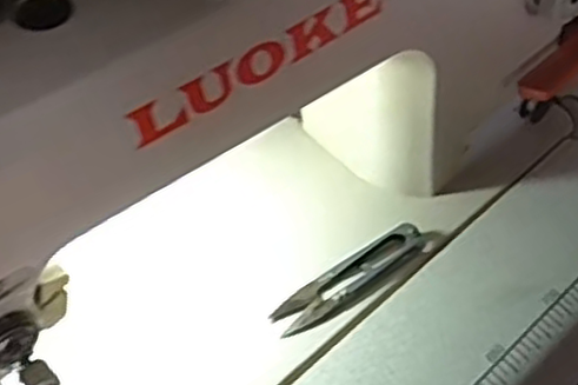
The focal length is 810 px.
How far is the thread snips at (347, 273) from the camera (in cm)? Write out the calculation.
Opposite edges: (273, 323), (418, 228)
Physical size ~ 10.2 cm
Size in the image = sqrt((418 - 273)**2 + (323 - 228)**2) = 173 px
Distance = focal length * physical size / size in the image = 810 * 10.2 / 173 = 47.8 cm
